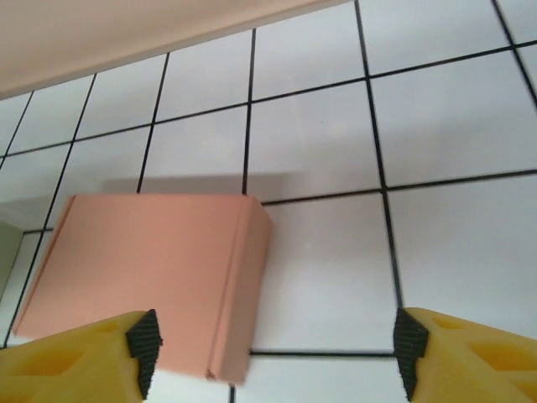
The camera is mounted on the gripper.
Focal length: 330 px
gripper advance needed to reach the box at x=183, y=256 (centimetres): 10
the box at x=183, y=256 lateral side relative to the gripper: left
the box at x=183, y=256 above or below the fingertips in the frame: above
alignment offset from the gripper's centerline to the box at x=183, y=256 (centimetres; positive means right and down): [-5, 4]
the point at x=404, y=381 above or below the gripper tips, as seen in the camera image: below
